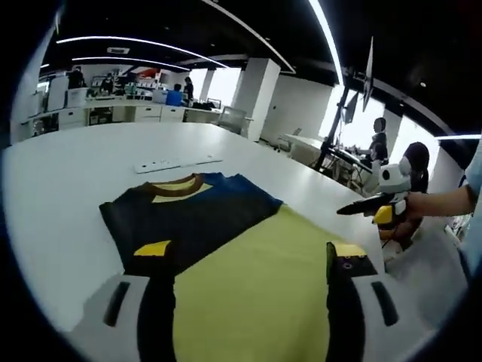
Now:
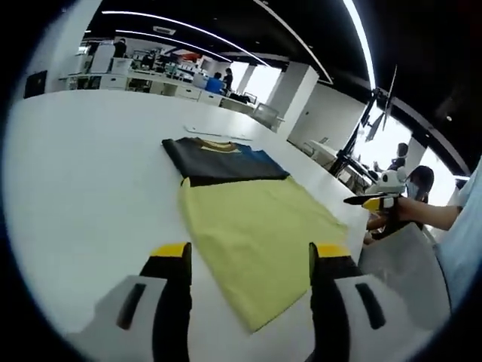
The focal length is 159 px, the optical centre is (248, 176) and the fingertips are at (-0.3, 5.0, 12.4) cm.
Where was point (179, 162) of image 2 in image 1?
[120, 242]
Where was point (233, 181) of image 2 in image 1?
[206, 251]
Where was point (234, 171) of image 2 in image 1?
[206, 231]
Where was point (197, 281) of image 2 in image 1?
out of view
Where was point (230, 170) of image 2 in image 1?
[199, 230]
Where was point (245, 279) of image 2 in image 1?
out of view
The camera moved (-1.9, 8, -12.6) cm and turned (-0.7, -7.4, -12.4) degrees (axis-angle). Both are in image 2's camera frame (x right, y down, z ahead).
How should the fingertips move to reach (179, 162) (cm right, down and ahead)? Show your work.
In image 1: (120, 242)
Lens distortion: too large to triangulate
Estimated depth ≈ 28.1 cm
Right of the camera ≈ -13.1 cm
Down from the camera ≈ -2.7 cm
From the fingertips = (right, down, depth) − fingertips = (-13.1, -2.7, 28.1) − (-0.3, 5.0, 12.4) = (-12.8, -7.7, 15.7) cm
Between the fingers? no
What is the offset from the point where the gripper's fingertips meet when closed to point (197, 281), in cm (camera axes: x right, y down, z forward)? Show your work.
In image 1: out of view, so can't triangulate
Estimated depth ≈ 13.5 cm
Right of the camera ≈ -5.4 cm
Down from the camera ≈ 11.1 cm
From the fingertips = (right, down, depth) − fingertips = (-5.4, 11.1, 13.5) − (-0.3, 5.0, 12.4) = (-5.1, 6.1, 1.1) cm
Between the fingers? no
